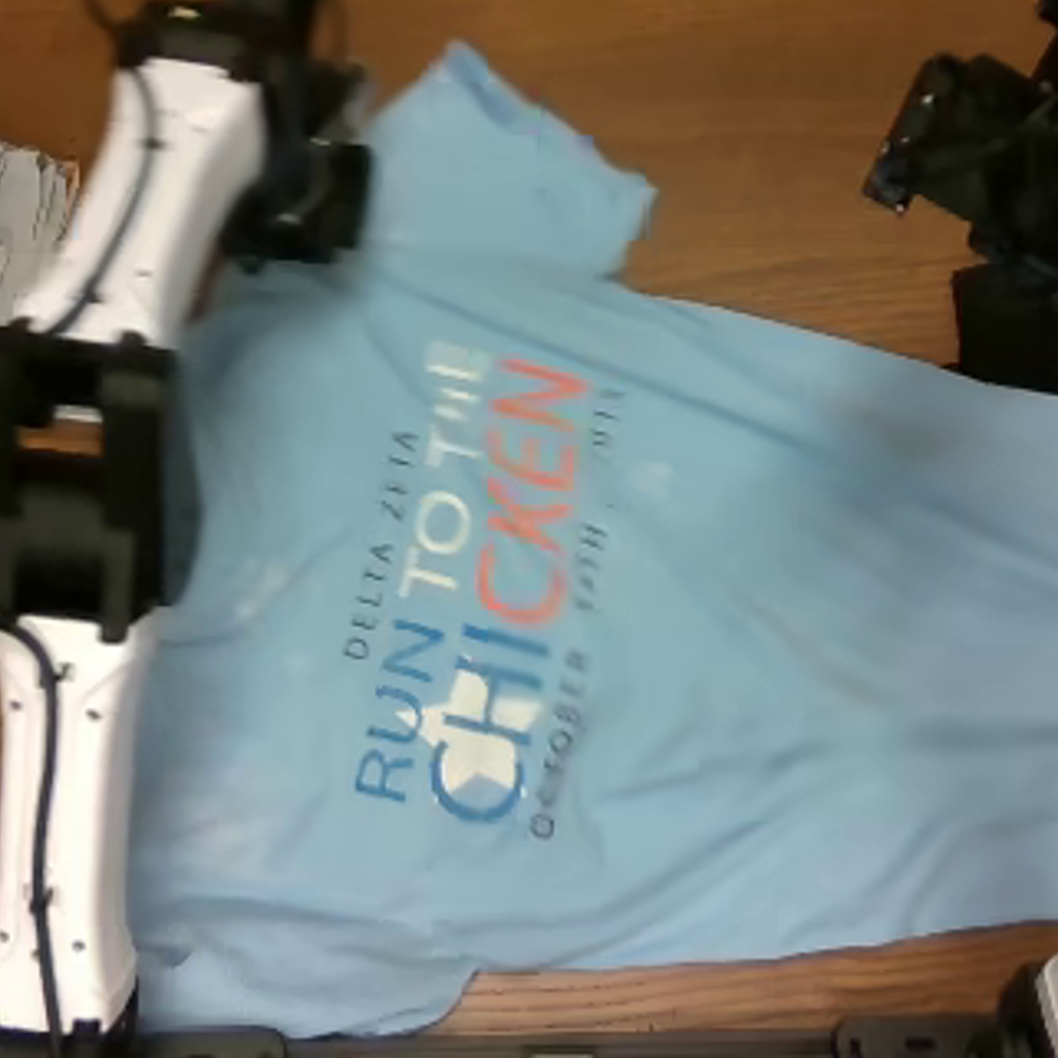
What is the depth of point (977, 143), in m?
0.631
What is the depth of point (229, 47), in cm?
71.7
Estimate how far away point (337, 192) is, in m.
0.901
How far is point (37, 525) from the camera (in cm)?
62.6
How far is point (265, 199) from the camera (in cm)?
85.4
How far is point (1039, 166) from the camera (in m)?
0.590
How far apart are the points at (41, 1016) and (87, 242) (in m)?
0.342
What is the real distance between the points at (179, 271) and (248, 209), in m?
0.205
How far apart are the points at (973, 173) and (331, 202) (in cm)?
40.3
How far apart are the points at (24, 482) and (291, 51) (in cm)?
26.4
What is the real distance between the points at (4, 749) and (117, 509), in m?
0.125
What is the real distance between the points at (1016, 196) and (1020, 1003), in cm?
38.0
